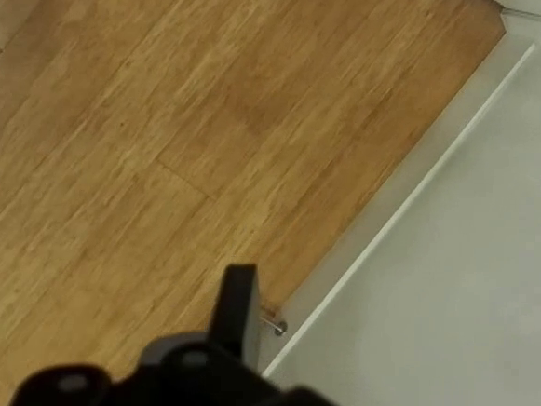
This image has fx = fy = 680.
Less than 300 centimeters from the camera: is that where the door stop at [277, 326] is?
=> yes
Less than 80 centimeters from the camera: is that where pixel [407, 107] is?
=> no
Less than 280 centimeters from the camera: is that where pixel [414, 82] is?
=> yes
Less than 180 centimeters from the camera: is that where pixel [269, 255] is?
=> yes
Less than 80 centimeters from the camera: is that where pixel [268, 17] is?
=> no
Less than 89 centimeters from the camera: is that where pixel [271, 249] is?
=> no
